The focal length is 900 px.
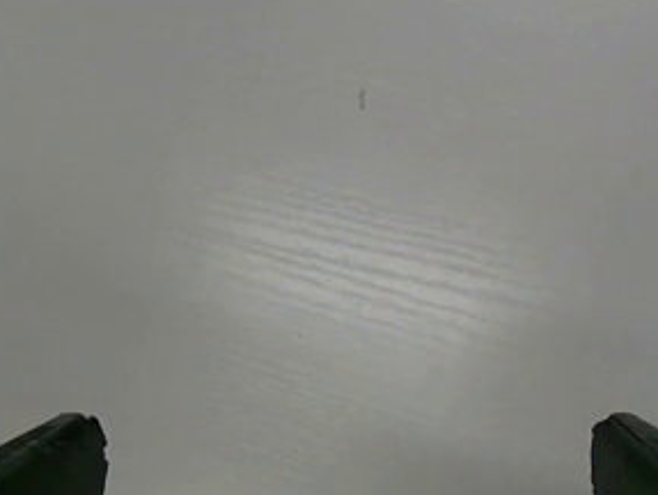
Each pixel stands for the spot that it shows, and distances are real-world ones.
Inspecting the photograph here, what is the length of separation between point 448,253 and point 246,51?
0.362 ft

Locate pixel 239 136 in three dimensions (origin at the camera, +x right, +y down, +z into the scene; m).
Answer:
(-0.034, -0.042, 0.351)

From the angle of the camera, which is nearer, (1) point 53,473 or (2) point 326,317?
(1) point 53,473

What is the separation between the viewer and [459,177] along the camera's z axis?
333 mm

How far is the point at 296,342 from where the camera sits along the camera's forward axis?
0.337 meters

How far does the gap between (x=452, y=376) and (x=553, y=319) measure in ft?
0.138

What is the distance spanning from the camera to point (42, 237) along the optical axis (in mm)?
362

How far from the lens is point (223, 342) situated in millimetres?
342

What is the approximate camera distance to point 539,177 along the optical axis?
1.072 feet

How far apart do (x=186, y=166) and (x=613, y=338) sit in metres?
0.173

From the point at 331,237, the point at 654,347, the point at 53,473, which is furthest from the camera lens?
the point at 331,237

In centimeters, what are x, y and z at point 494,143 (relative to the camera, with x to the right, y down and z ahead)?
(6.1, -3.8, 33.2)

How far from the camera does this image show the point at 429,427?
32.3 cm

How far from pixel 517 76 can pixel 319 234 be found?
9.3 centimetres

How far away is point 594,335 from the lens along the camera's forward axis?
316 millimetres

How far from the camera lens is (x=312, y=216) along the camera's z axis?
0.342 m

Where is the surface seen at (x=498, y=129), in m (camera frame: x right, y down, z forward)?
(0.062, -0.043, 0.332)

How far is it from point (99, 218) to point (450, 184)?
0.450ft

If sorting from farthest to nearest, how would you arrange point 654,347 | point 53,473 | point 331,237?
point 331,237 → point 654,347 → point 53,473

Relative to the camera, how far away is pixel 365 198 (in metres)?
0.338

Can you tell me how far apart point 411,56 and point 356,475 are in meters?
0.158

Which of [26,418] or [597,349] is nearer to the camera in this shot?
[597,349]
